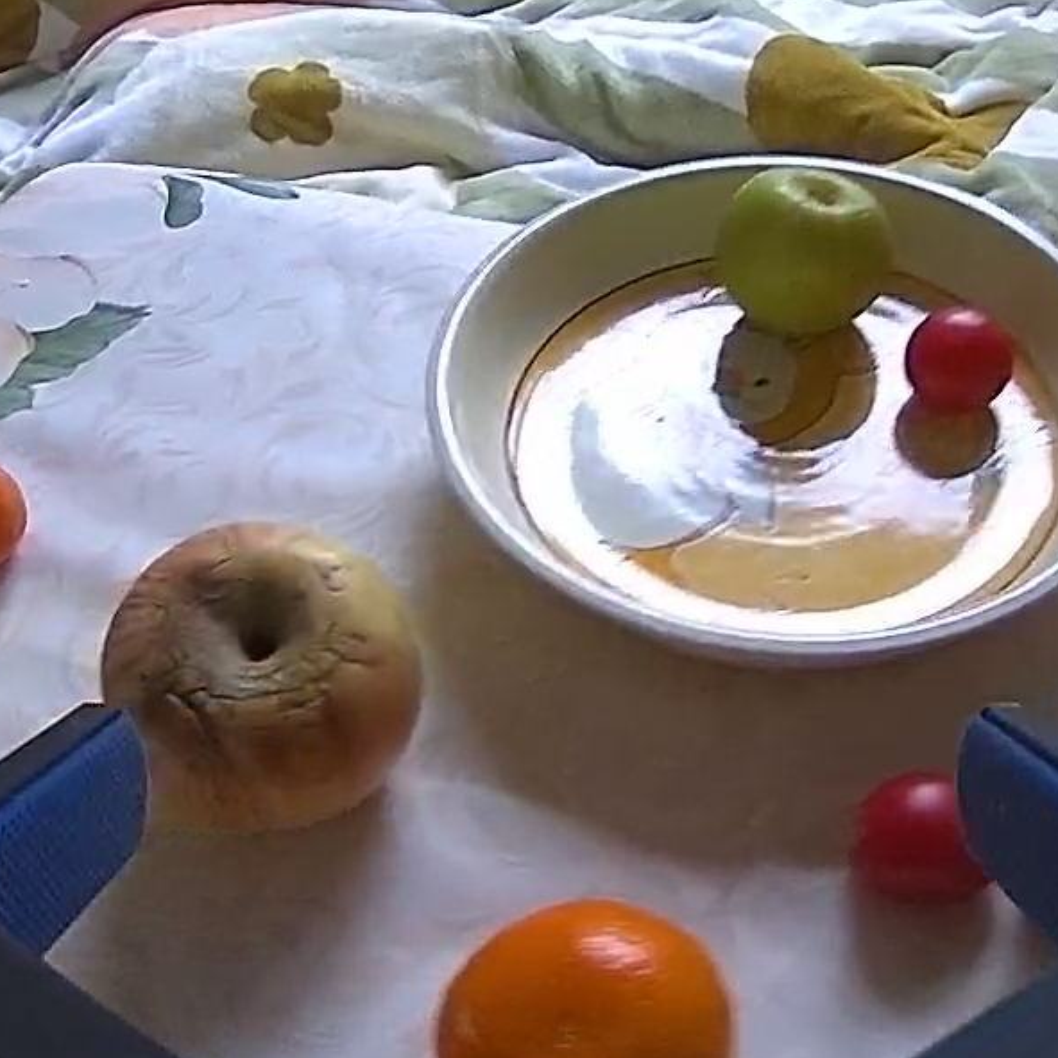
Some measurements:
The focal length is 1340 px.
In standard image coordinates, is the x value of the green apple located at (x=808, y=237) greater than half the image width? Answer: Yes
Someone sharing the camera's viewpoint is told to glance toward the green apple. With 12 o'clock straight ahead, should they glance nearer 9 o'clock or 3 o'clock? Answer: 3 o'clock
